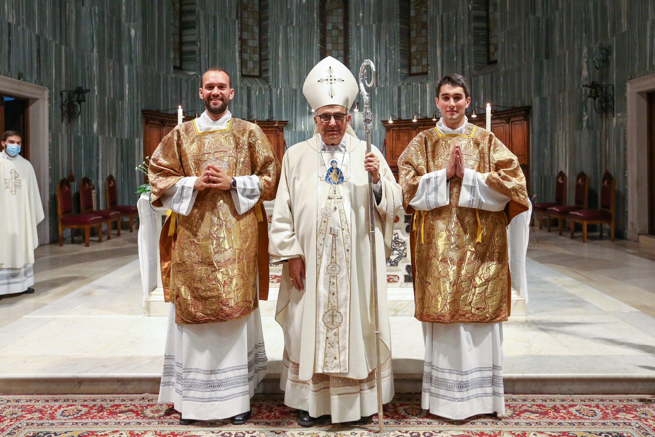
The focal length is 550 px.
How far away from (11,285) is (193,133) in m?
3.88

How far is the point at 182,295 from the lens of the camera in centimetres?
288

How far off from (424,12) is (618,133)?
5903 millimetres

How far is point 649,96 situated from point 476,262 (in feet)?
25.2

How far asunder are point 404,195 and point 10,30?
8013 millimetres

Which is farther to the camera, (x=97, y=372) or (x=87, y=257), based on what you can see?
(x=87, y=257)

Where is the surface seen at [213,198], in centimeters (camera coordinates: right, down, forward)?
(-60, -10, 291)

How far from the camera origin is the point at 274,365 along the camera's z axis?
3.55m

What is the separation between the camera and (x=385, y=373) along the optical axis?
2.89 m

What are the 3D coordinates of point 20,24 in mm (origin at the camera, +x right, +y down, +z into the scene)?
(-4789, -3024, 8633)

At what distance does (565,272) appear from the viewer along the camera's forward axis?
21.5 ft

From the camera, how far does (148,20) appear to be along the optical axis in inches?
474

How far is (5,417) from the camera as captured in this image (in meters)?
3.02

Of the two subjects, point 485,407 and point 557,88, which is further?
point 557,88

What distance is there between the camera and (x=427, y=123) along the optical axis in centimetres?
1203

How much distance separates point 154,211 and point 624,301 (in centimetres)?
438

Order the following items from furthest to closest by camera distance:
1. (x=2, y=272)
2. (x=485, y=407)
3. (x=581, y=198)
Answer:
(x=581, y=198)
(x=2, y=272)
(x=485, y=407)

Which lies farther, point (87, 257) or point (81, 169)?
point (81, 169)

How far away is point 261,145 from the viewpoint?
302 cm

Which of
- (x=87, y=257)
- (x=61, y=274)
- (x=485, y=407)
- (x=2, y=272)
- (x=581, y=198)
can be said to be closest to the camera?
(x=485, y=407)

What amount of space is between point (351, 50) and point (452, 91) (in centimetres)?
1112

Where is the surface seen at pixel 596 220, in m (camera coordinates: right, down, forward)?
(4.38, 0.03, 9.02)

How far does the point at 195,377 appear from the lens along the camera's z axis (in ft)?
9.50
